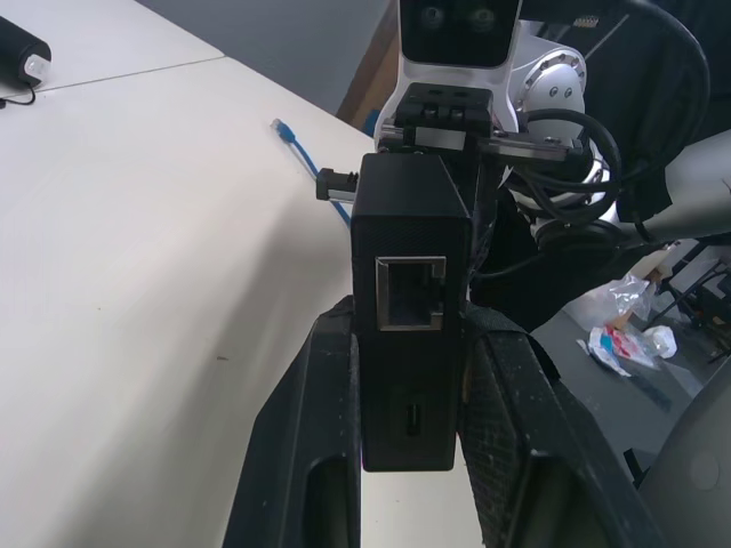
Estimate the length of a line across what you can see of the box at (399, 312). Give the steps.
Real span ~ 1.9 cm
Edges: (354, 312), (462, 312)
Span in pixels = 462 - 354 = 108 px
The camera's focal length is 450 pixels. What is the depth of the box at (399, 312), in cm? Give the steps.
Depth = focal length * real span / span in pixels = 450 * 1.9 / 108 = 7.9 cm
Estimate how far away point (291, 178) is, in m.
0.42
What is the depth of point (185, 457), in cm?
18.2
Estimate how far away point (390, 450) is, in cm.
9.4
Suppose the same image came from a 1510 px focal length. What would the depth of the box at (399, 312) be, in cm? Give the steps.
Depth = focal length * real span / span in pixels = 1510 * 1.9 / 108 = 26.6 cm
